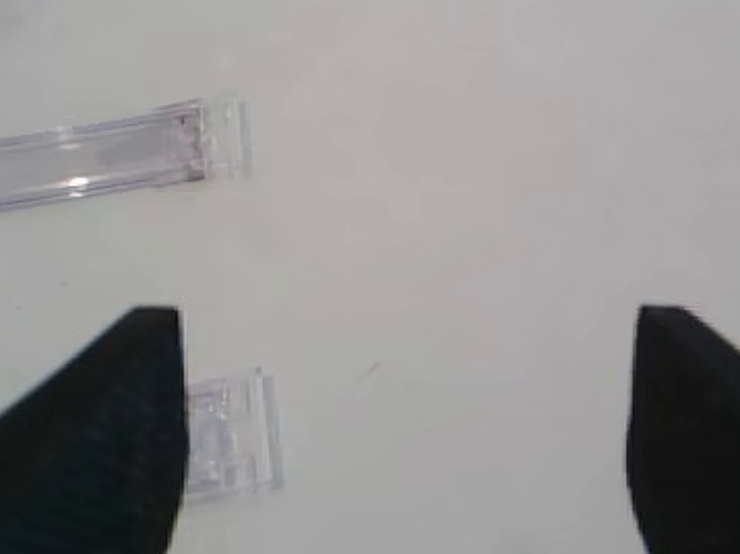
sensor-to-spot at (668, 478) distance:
11.0 cm.
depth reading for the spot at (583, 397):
31.6 cm.
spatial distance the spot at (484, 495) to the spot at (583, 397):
4.4 cm.
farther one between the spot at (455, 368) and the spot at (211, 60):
The spot at (211, 60).
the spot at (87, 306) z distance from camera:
33.9 cm.
